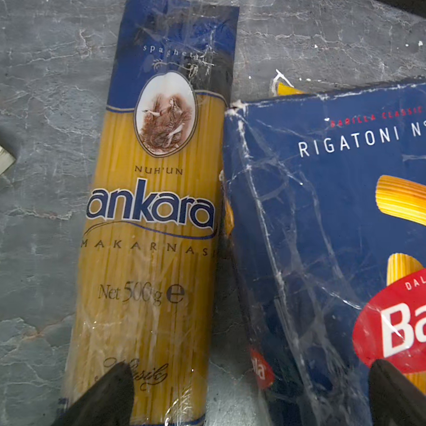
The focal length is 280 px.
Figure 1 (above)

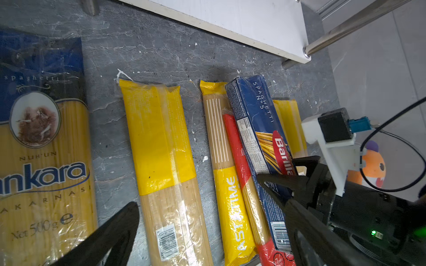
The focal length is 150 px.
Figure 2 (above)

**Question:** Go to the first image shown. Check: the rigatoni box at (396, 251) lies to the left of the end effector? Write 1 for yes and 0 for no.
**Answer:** 0

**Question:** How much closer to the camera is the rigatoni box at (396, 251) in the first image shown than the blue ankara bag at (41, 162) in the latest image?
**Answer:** 1.2 inches

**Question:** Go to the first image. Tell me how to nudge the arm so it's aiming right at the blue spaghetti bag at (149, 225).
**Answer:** 2.2 inches left / 0.6 inches up

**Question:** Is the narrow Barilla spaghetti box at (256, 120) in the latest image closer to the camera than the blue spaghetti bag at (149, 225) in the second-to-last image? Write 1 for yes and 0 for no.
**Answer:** 0

